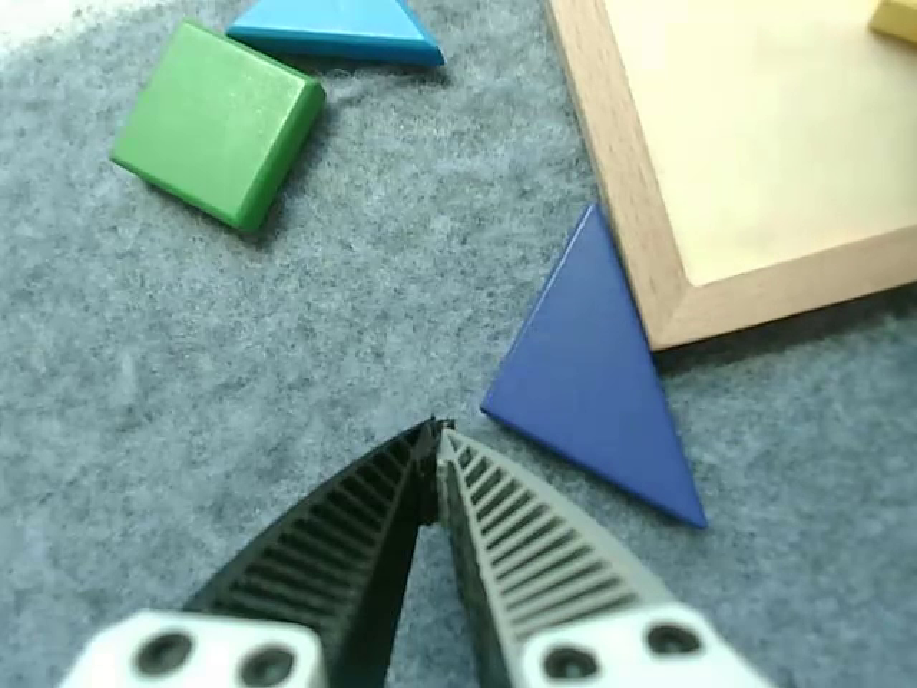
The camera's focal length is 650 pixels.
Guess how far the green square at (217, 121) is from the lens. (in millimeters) ~136mm
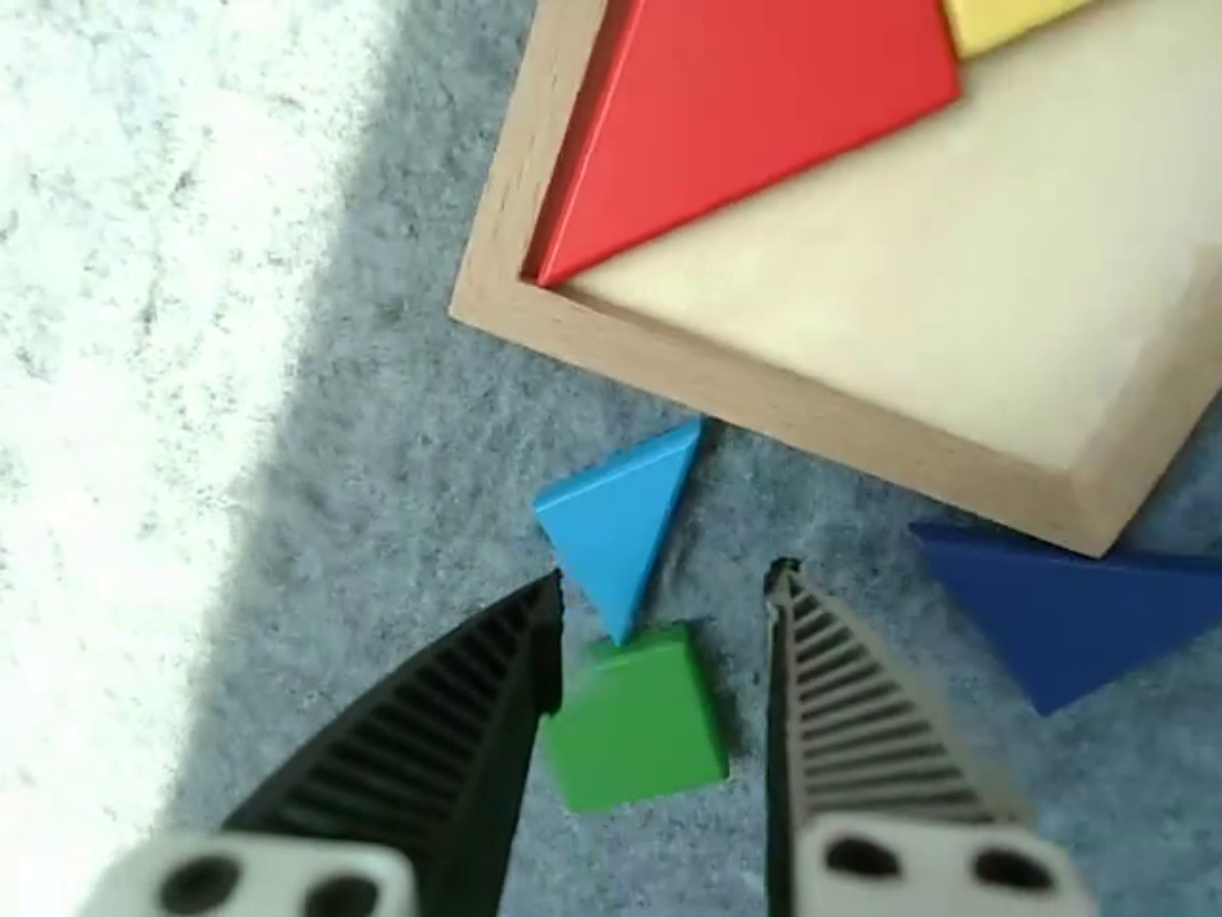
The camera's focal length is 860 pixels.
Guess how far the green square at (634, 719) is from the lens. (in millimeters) ~170mm
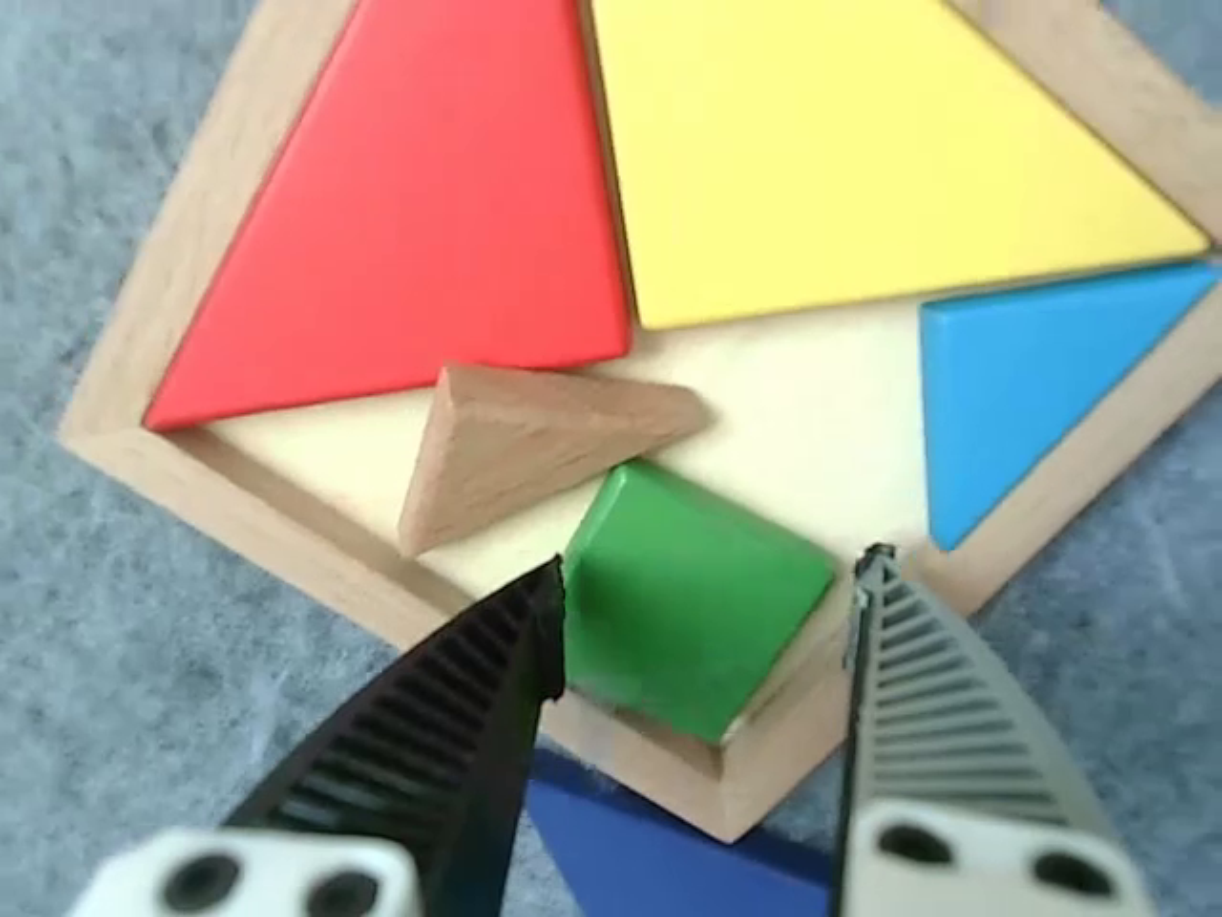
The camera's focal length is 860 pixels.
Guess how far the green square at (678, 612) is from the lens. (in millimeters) ~128mm
